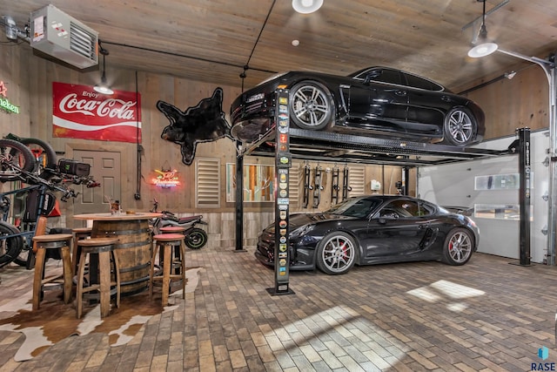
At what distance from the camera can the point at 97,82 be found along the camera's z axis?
561 cm

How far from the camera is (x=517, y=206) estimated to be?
5.21 m

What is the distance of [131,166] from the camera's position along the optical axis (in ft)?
19.0

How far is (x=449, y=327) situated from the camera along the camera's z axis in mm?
2387

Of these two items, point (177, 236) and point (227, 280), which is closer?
point (177, 236)

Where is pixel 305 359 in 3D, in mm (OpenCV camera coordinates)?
(191, 1207, 1895)

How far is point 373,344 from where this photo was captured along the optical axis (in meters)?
2.09

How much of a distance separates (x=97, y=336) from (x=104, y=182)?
421 cm

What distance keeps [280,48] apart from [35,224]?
490 centimetres

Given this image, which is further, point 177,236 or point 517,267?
point 517,267

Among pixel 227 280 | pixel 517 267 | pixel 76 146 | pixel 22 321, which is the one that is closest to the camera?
pixel 22 321

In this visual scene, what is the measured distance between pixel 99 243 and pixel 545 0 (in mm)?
6113

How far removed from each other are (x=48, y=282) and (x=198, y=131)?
4.06m

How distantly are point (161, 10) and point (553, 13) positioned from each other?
5574 mm

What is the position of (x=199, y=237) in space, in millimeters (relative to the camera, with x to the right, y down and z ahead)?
(-1712, 1116, 5910)

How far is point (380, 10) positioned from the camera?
3.86m

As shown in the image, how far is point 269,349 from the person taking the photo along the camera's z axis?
6.59 ft

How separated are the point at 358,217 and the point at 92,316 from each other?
3524mm

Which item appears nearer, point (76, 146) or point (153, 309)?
point (153, 309)

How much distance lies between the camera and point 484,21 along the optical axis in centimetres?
379

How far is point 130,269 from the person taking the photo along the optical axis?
9.80 ft

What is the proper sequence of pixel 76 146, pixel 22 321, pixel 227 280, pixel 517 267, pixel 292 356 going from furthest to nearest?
pixel 76 146
pixel 517 267
pixel 227 280
pixel 22 321
pixel 292 356

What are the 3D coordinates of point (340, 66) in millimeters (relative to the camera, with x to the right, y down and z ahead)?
(1262, -2419, 5516)
